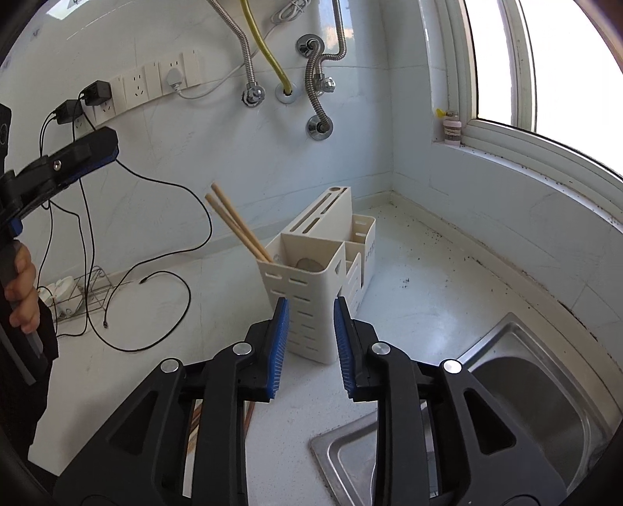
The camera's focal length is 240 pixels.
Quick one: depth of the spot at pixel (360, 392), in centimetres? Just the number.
6.6

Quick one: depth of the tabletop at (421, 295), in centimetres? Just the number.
38.3

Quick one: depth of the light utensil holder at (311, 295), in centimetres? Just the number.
22.6

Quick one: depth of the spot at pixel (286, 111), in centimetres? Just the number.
47.5

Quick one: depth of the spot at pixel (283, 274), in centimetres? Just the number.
22.8

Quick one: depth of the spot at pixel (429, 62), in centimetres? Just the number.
36.6

